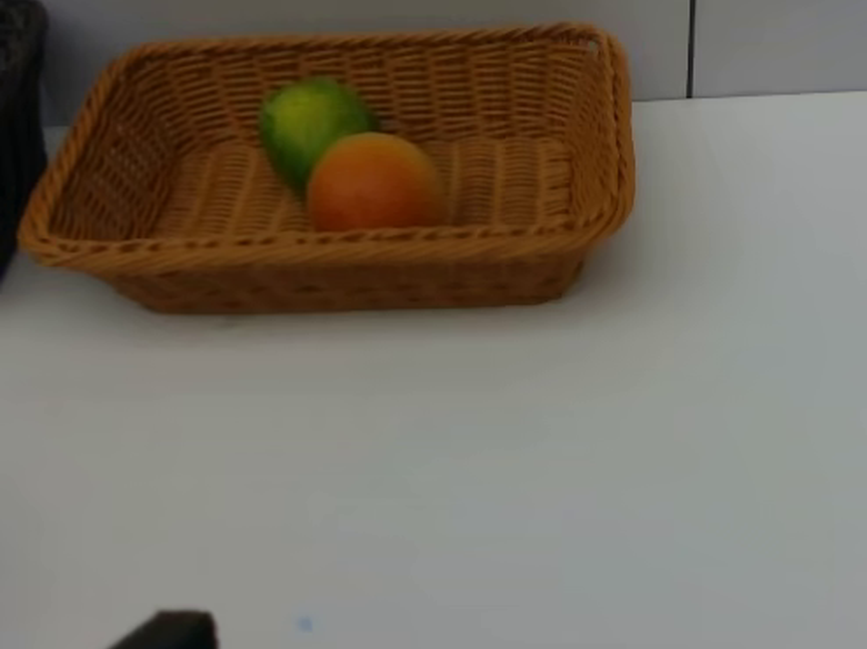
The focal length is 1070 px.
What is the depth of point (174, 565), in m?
0.452
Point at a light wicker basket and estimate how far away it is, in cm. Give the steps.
Position in the image: (332, 256)
Opposite edges: (38, 187), (634, 159)
Span in pixels = sqrt((634 - 38)**2 + (187 - 159)**2) = 597 px
Actual span ~ 29.4 cm
Distance from the camera = focal length * actual span / span in pixels = 1070 * 29.4 / 597 = 52.7 cm
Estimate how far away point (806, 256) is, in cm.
56.6
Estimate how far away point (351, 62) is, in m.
0.623
